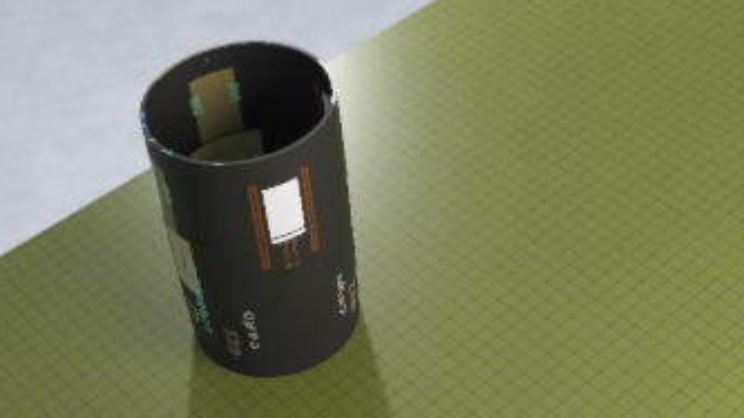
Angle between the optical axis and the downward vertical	48 deg
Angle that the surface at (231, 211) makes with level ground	90 deg
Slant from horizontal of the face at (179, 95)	90 deg
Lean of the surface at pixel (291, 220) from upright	0 deg
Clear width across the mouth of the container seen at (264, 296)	115mm
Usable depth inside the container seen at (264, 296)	182mm
